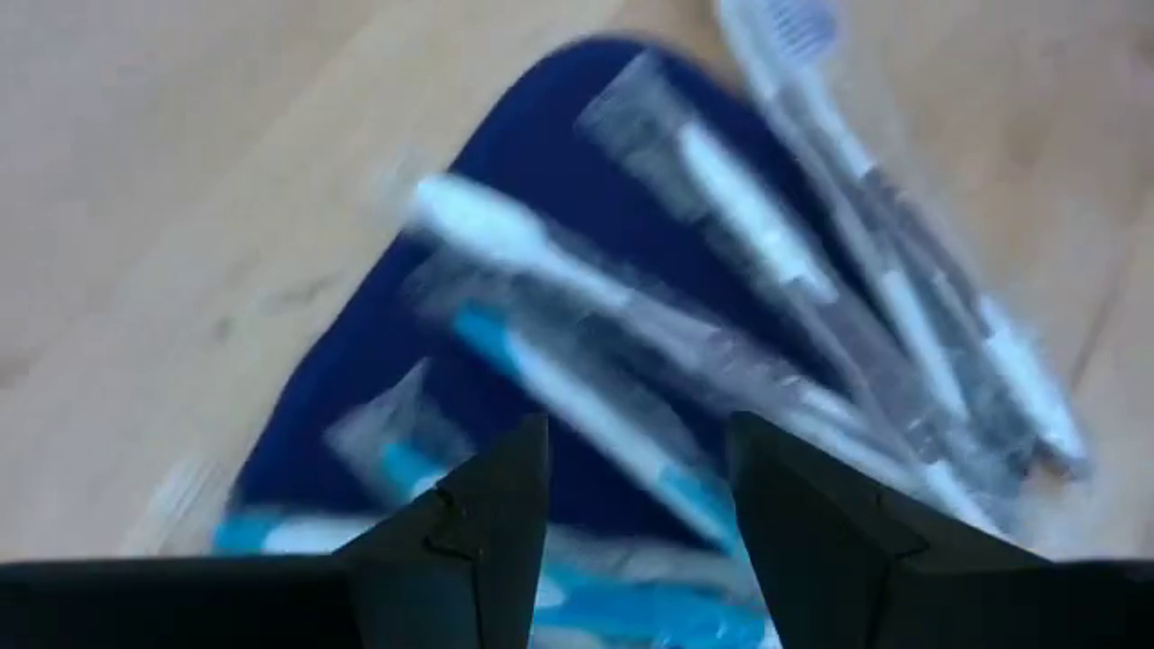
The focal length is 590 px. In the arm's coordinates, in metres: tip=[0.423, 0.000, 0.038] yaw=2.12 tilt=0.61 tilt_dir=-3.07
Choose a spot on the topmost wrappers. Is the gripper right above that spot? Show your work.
Topmost wrappers: pixel (723, 343)
Going straight down, the gripper lands at: (587, 433)
Offset right in the image ≈ 0.036 m
Offset up in the image ≈ 0.022 m
Image right, in the arm's axes = (cos(yaw), sin(yaw)) = (cos(2.12), sin(2.12)) = (-0.522, 0.853)
Image up, in the arm's axes = (-sin(yaw), cos(yaw)) = (-0.853, -0.522)
Move = offset right * image right + offset up * image up = 0.036 * (-0.522, 0.853) + 0.022 * (-0.853, -0.522) = (-0.038, 0.019) m
Target = tip + move = (0.423, 0.000) + (-0.038, 0.019) = (0.385, 0.019) m
Length of the move = sqrt((-0.038)^2 + 0.019^2) = 0.042 m
Lined up (within 0.02 m)? 0.042 >= 0.02, so no
